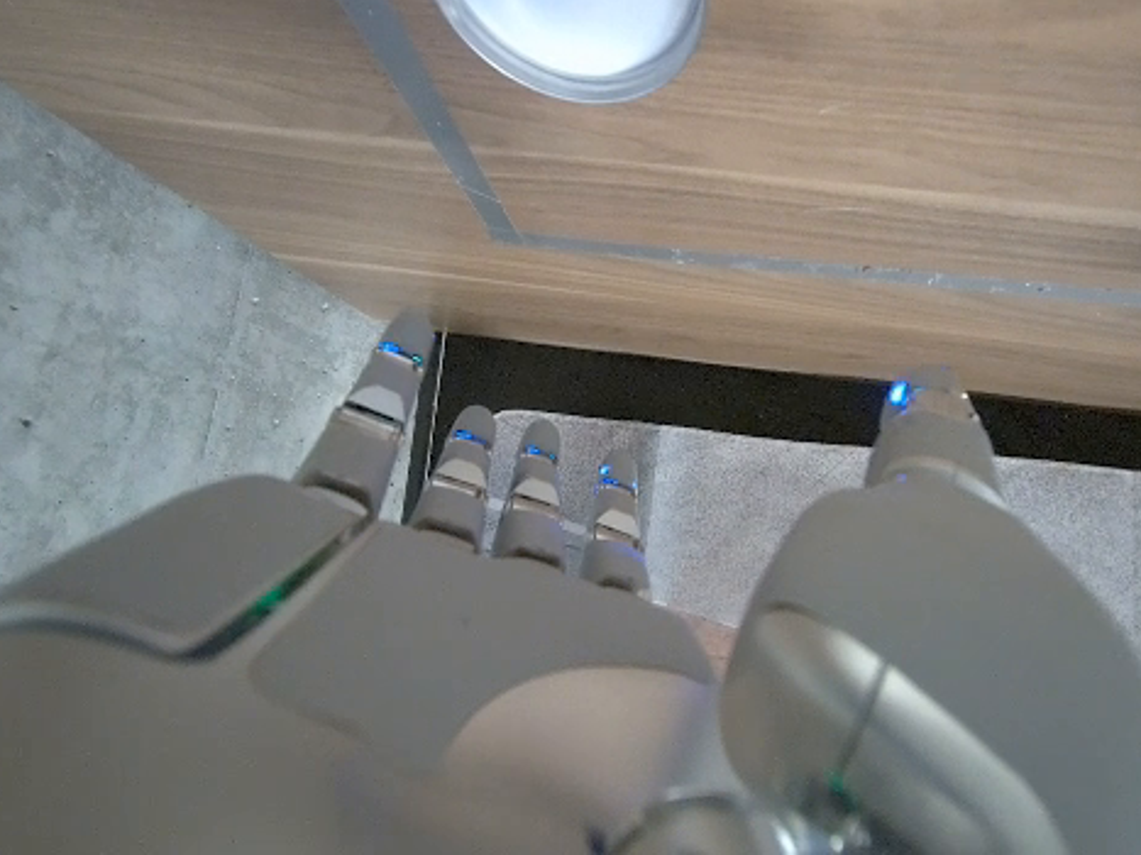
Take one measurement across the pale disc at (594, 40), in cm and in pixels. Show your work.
Actual size ≈ 7.9 cm
Edges: (462, 40), (697, 40)
Apparent size = 697 − 462 = 235 px
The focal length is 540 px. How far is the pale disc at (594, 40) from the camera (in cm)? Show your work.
Distance from the camera = focal length × actual size ÷ apparent size = 540 × 7.9 ÷ 235 = 18.2 cm
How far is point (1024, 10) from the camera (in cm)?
16.2
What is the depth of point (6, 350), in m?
0.281
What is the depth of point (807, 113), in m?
0.214
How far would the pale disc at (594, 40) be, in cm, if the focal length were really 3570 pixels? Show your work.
Distance from the camera = focal length × actual size ÷ apparent size = 3570 × 7.9 ÷ 235 = 120.0 cm
